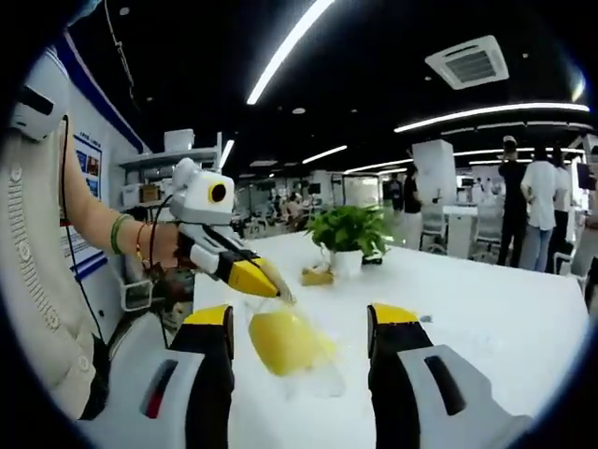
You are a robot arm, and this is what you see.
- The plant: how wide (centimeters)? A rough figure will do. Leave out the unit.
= 19
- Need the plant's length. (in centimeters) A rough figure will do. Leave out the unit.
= 35
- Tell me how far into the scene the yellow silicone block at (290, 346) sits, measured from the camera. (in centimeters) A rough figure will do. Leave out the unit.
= 16
